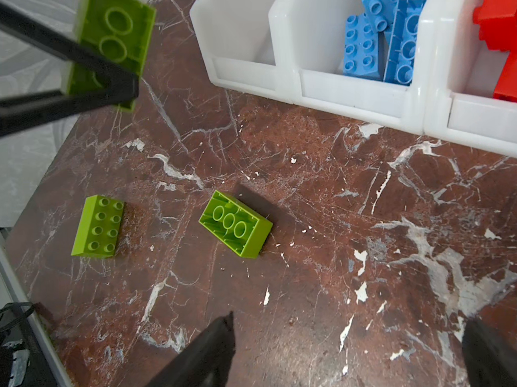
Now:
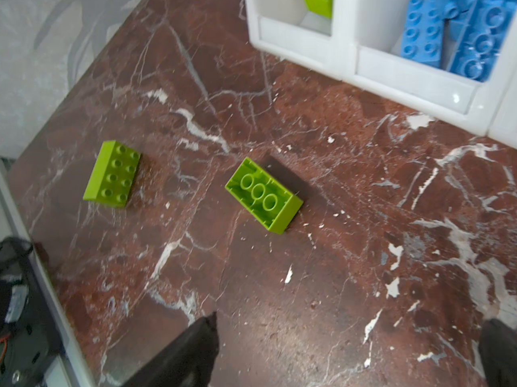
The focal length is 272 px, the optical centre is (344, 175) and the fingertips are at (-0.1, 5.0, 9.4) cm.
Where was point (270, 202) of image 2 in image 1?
[240, 229]
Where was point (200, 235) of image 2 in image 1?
[183, 271]
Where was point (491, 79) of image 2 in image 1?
[413, 83]
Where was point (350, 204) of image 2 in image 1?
[316, 219]
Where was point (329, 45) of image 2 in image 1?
[276, 74]
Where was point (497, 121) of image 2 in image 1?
[427, 119]
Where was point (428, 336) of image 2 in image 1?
[397, 334]
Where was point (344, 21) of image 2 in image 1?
[283, 50]
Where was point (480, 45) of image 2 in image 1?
[410, 51]
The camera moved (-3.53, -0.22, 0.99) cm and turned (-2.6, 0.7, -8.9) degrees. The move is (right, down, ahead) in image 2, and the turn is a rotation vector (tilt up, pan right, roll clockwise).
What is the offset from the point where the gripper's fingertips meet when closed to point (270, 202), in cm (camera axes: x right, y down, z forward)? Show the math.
Same point in image 1: (240, 229)
Lens distortion: small
With the camera's turn undone = (240, 229) rotated by (2.6, -0.7, 8.9) degrees = (231, 200)
Shift in x = 231 - 270 = -39 px
Pixels from centre = 231 - 344 = -113 px
Depth = (focal length * move right - pixels from centre * move ahead) / shift = (272 * (-3.53) - (-113) * 0.99) / (-39) = (-960.16 - (-111.87)) / (-39) = -848.29 / (-39) = 21.8 cm
Right of the camera ~ -5.9 cm
Down from the camera ~ 2.0 cm
Offset = (right, down, depth) - fingertips = (-5.9, 2.0, 21.8) - (-0.1, 5.0, 9.4) = (-5.8, -3.0, 12.4) cm
Between the fingers? no
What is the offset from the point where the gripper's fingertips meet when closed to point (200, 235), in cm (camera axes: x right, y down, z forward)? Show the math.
Same point in image 1: (183, 271)
Lens distortion: small
With the camera's turn undone = (183, 271) rotated by (2.6, -0.7, 8.9) degrees = (169, 232)
Shift in x = 169 - 200 = -31 px
Pixels from centre = 169 - 344 = -175 px
Depth = (focal length * move right - pixels from centre * move ahead) / shift = (272 * (-3.53) - (-175) * 0.99) / (-31) = (-960.16 - (-173.25)) / (-31) = -786.91 / (-31) = 25.4 cm
Right of the camera ~ -13.5 cm
Down from the camera ~ 5.2 cm
Offset = (right, down, depth) - fingertips = (-13.5, 5.2, 25.4) - (-0.1, 5.0, 9.4) = (-13.4, 0.2, 16.0) cm
Between the fingers? no
